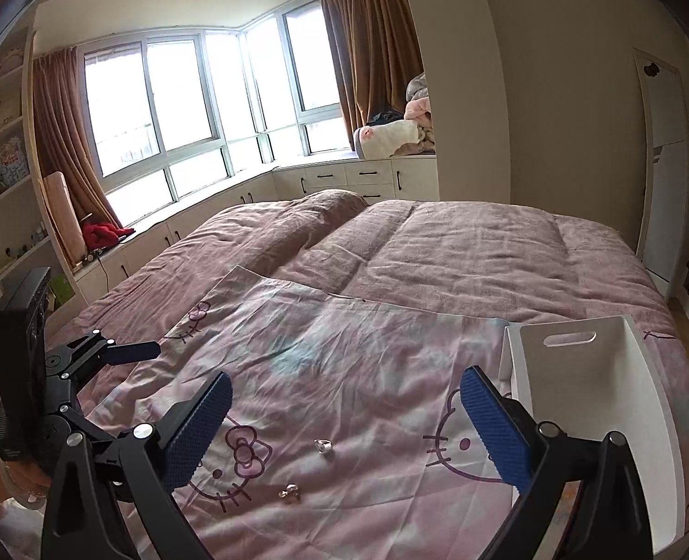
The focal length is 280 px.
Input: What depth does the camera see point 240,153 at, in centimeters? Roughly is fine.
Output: Approximately 265 cm.
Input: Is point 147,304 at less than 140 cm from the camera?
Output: Yep.
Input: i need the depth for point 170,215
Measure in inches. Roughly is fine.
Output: 62 in or so.
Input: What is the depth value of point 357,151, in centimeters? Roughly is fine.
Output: That's 175 cm.
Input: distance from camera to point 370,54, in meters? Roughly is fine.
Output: I'd estimate 1.68 m.
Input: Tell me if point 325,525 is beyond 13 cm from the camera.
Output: Yep.
